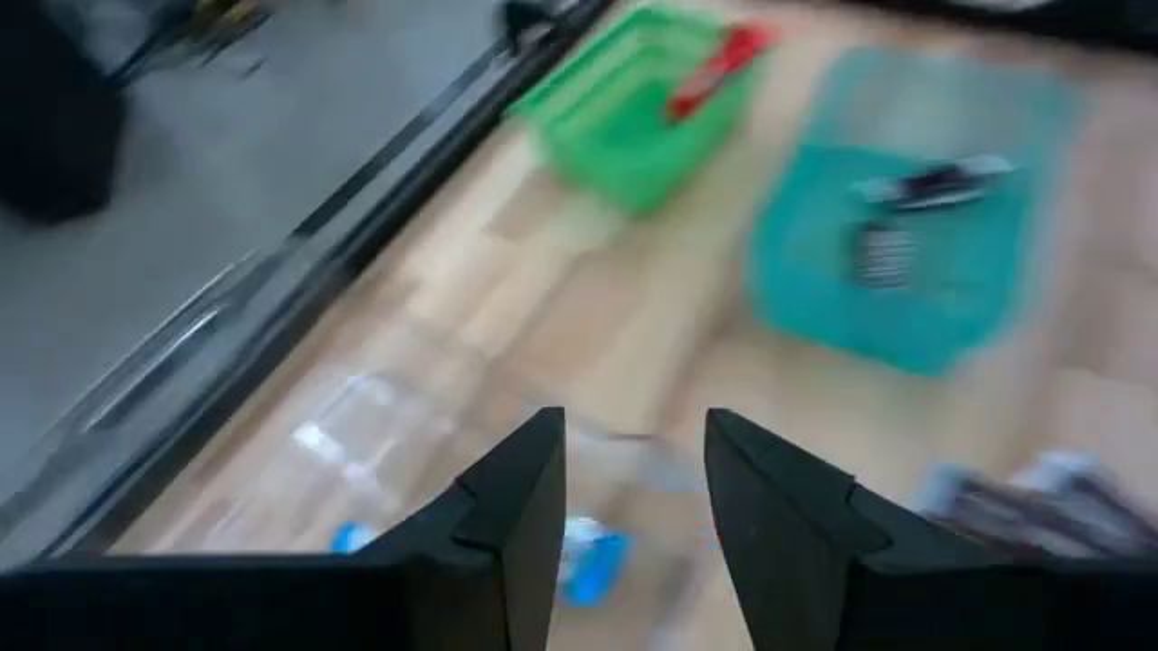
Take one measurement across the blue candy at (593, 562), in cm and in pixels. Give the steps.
True size ≈ 3.6 cm
Endpoints: (588, 606), (598, 522)
Size in pixels = √((598 - 588)² + (606 - 522)²) = 85 px
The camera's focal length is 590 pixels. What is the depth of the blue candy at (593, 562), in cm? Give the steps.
Depth = focal length · true size / size in pixels = 590 · 3.6 / 85 = 25.0 cm
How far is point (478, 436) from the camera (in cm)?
32.5
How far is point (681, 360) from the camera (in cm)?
33.4
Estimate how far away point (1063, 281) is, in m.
0.33
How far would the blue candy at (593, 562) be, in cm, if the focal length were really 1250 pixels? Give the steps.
Depth = focal length · true size / size in pixels = 1250 · 3.6 / 85 = 52.9 cm
